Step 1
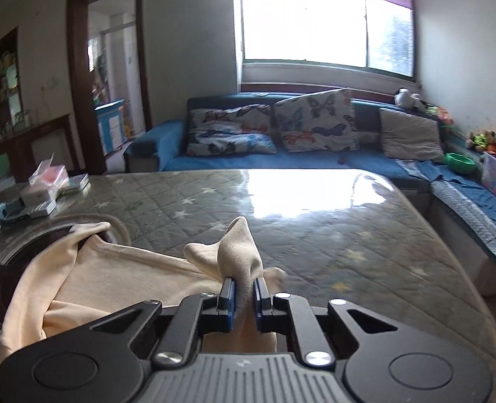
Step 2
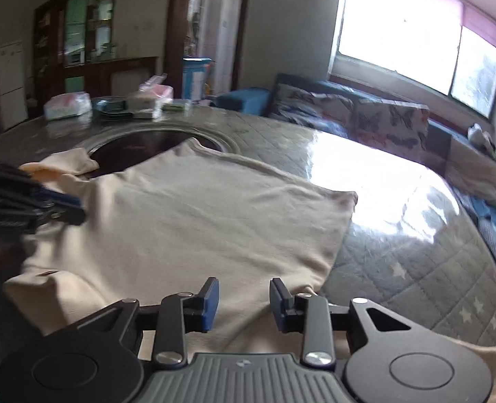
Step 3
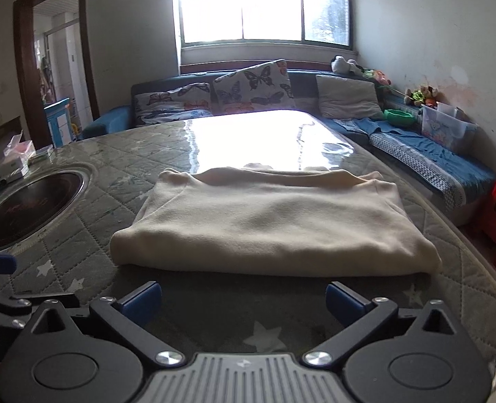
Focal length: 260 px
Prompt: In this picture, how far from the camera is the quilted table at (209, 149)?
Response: I'd say 42.2 cm.

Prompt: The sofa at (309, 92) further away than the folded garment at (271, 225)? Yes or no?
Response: yes

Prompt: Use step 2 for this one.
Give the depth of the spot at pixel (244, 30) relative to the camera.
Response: Roughly 191.9 cm.

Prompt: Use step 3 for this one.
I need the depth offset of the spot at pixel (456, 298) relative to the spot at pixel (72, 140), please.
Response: Roughly -291.4 cm.

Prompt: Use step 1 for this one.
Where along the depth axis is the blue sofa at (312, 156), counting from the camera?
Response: Around 158.6 cm.

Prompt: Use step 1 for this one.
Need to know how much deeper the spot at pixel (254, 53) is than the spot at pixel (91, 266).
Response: The gap is 217.5 cm.

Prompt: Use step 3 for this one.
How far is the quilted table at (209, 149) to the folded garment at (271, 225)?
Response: Roughly 24.8 cm in a straight line.

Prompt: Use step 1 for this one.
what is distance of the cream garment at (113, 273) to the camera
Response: About 25.8 cm.

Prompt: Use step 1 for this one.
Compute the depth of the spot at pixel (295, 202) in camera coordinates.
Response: The spot at pixel (295, 202) sits about 38.8 cm away.

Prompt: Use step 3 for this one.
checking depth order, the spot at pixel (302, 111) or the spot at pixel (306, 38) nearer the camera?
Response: I'd say the spot at pixel (302, 111).

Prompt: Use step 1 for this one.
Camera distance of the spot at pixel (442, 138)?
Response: The spot at pixel (442, 138) sits about 172.9 cm away.

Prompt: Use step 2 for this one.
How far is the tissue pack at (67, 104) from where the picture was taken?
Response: It's 54.5 cm away.

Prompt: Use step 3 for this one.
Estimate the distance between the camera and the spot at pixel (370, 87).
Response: Estimated at 200.8 cm.

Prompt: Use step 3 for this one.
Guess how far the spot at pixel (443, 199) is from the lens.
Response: 104.0 cm from the camera.

